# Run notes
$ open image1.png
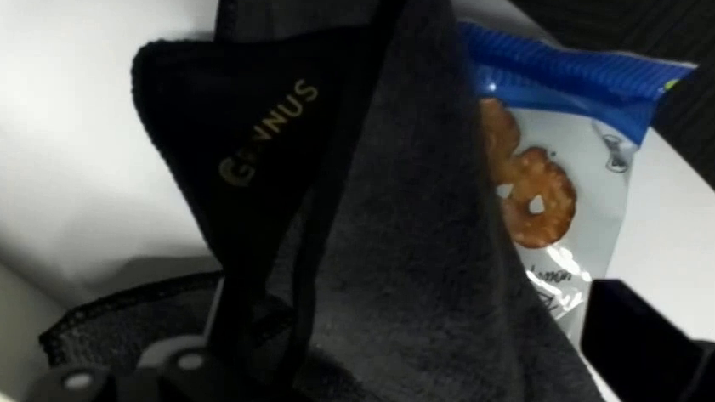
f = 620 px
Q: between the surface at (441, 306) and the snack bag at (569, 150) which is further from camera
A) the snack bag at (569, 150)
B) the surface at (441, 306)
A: A)
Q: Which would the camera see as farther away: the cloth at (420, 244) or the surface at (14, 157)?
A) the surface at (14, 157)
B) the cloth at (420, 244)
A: A)
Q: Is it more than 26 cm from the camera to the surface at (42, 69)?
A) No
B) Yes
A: A)
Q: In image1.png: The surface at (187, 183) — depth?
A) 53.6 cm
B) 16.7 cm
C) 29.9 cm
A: B)
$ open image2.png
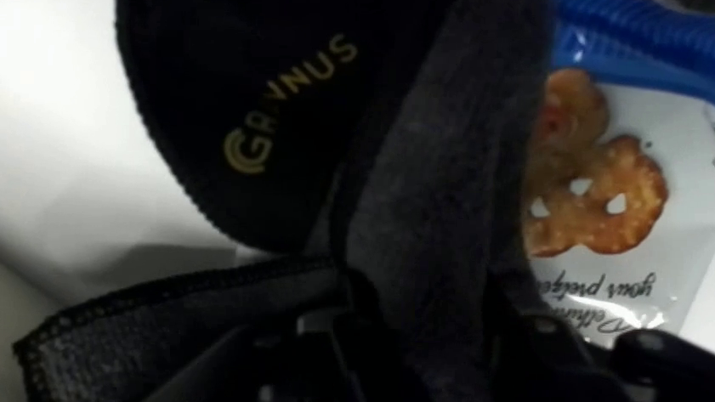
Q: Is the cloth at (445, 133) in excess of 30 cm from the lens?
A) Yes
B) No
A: B)
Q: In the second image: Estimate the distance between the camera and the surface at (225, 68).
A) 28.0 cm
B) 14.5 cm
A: B)
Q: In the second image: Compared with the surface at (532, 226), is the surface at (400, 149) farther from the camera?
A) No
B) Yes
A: A)
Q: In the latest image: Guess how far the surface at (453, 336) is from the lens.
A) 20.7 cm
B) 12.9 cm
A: B)
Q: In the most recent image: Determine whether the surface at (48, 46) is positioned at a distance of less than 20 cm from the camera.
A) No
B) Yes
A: B)
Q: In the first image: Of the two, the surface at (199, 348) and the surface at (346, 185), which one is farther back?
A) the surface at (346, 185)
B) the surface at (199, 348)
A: A)
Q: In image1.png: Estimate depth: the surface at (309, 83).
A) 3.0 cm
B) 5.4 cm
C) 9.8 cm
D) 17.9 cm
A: D)
